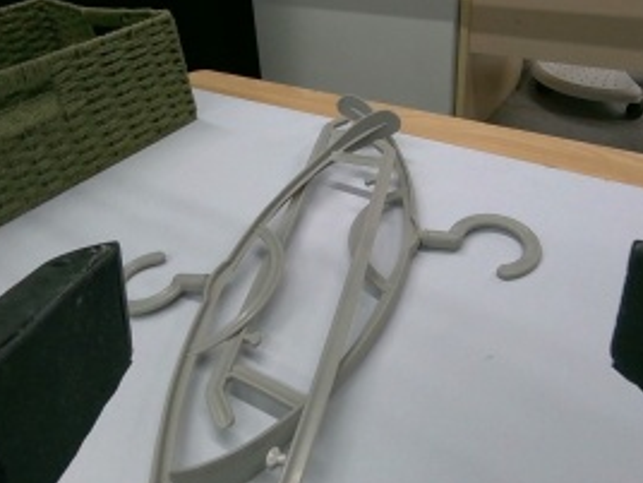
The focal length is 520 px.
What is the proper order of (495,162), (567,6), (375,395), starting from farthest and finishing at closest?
(567,6), (495,162), (375,395)

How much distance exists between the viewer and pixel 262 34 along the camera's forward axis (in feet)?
5.914

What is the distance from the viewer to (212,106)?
0.628m

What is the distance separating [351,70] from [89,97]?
132.3 cm

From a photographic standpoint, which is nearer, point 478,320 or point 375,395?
point 375,395

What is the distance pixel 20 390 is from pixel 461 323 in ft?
0.934

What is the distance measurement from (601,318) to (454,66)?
1.348 meters

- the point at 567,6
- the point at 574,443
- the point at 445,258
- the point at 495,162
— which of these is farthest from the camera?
the point at 567,6

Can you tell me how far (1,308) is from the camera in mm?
70

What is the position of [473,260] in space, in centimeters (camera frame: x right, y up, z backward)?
(10.6, -1.3, -36.2)

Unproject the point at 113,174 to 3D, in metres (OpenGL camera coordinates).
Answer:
(-0.206, 0.067, -0.516)

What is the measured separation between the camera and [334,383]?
28.9 centimetres

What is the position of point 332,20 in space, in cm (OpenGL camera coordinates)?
(3.5, 70.1, -163.3)

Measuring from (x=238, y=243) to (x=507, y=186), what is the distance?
223 mm

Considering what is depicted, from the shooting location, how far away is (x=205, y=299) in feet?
1.135

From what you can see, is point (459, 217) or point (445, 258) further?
point (459, 217)

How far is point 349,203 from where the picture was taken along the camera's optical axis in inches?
17.08

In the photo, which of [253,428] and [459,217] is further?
[459,217]

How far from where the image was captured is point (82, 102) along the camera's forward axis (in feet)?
1.592

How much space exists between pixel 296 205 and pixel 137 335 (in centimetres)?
16.0

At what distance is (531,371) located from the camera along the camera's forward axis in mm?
287

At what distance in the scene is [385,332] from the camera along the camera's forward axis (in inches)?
12.59

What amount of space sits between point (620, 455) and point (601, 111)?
1.791 metres
